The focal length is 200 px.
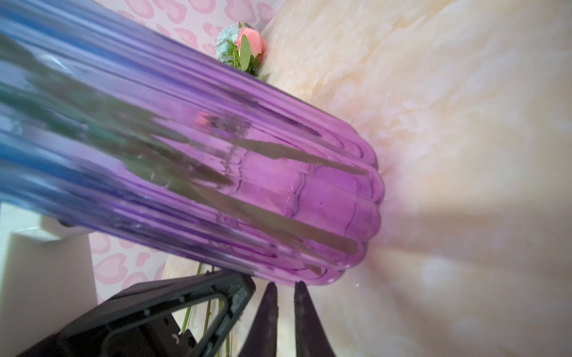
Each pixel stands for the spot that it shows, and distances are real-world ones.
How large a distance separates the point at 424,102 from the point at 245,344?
144 millimetres

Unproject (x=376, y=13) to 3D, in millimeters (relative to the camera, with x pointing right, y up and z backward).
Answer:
(80, 134, -173)

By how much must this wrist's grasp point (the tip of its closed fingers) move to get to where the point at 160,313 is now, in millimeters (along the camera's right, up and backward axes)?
(-60, -11, -3)

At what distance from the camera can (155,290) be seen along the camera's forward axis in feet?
0.356

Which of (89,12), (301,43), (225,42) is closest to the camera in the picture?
(89,12)

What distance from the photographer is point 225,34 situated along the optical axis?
1.285 feet

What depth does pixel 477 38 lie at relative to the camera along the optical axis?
0.350ft

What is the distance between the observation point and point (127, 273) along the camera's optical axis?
546mm

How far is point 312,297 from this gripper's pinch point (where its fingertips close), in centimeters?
5.8

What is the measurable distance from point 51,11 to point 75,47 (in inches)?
0.54

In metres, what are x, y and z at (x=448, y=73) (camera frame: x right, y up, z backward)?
(0.093, 0.056, -0.113)

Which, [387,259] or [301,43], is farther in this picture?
[301,43]

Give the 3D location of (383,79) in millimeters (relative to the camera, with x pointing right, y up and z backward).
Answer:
(73, 69, -147)

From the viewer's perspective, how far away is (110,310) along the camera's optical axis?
3.76 inches

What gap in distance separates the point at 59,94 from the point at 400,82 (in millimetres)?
172

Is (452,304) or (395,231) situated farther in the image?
(395,231)

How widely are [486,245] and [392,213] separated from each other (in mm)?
40

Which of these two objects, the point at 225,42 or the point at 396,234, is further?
the point at 225,42

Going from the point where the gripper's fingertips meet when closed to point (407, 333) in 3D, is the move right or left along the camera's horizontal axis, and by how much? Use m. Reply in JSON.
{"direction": "right", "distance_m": 0.059}

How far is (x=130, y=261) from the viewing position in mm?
553

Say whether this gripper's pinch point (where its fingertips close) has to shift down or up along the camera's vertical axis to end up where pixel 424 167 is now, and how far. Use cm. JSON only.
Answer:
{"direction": "up", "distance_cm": 5.6}

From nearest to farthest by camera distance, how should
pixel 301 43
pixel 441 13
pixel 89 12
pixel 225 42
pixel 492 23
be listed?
1. pixel 89 12
2. pixel 492 23
3. pixel 441 13
4. pixel 301 43
5. pixel 225 42

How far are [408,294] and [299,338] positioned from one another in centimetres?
6.5

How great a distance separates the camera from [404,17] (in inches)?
5.83

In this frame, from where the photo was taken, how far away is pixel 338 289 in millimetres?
128

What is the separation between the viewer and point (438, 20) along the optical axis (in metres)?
0.126
